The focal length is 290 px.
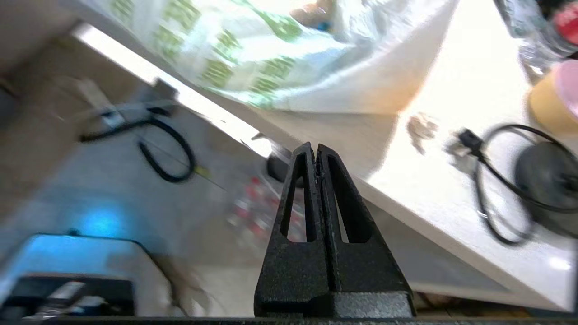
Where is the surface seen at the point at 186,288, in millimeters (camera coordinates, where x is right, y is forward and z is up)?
(-373, 1017, -438)

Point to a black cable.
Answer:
[502, 181]

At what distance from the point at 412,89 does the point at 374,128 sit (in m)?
0.076

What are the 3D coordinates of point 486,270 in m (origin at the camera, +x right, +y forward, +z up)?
(0.255, 0.381, -0.141)

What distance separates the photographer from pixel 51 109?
1.040 metres

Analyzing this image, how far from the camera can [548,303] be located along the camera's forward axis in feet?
1.233

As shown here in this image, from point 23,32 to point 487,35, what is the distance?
1302mm

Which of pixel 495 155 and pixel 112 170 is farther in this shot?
pixel 112 170

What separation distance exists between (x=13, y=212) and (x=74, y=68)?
55.3 centimetres

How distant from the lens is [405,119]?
401mm

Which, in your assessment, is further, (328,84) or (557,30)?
(557,30)

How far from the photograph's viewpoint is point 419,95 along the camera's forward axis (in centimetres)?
42.1

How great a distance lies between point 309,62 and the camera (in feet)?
0.897

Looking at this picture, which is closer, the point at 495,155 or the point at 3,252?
the point at 495,155

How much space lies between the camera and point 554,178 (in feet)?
1.353

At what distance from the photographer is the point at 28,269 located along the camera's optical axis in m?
0.821

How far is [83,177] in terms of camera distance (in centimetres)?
100.4

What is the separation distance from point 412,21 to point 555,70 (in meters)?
0.355
